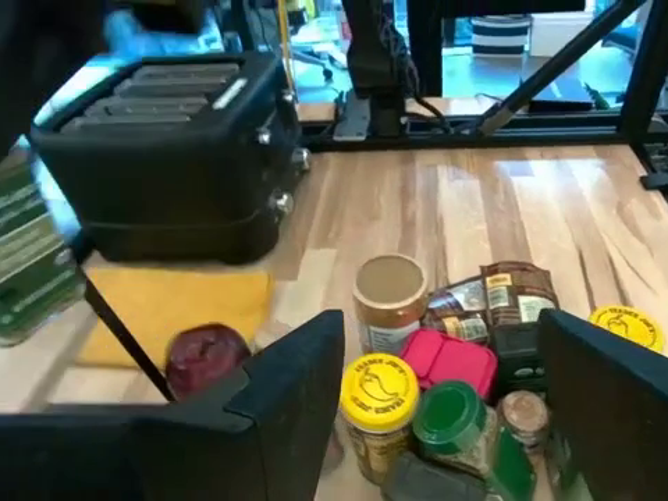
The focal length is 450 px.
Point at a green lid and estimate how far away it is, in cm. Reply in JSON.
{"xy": [450, 418], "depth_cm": 26.3}
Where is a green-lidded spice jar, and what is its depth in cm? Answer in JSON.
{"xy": [465, 440], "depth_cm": 25.4}
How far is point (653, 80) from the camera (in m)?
0.61
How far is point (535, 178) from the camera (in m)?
0.62
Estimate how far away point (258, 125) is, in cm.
49.6
